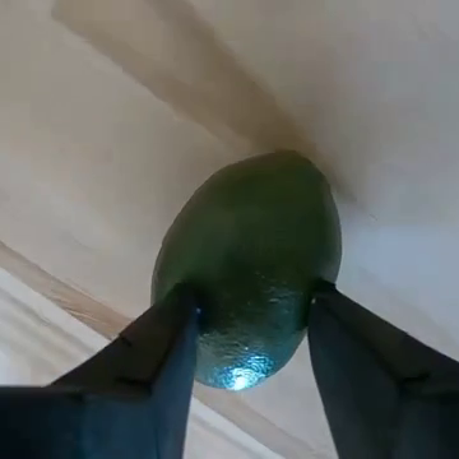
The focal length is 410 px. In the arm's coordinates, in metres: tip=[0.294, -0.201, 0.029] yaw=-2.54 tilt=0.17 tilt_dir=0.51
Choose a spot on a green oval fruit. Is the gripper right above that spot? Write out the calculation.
Green oval fruit: at (250, 260)
Spot straight below the gripper: (255, 304)
Error right in the picture ≈ -0.001 m
Error up in the picture ≈ 0.014 m
Picture right, in the arm's axes = (cos(yaw), sin(yaw)) = (cos(-2.54), sin(-2.54)) = (-0.824, -0.566)
Picture up, in the arm's axes = (-sin(yaw), cos(yaw)) = (0.566, -0.824)
Move = error right × picture right + error up × picture up = -0.001 × (-0.824, -0.566) + 0.014 × (0.566, -0.824) = (0.009, -0.011) m
New position = tip + move = (0.294, -0.201) + (0.009, -0.011) = (0.303, -0.212) m
Length of the move = √(0.009² + (-0.011)²) = 0.014 m
Lined up (within 0.02 m)? 0.014 < 0.02, so yes
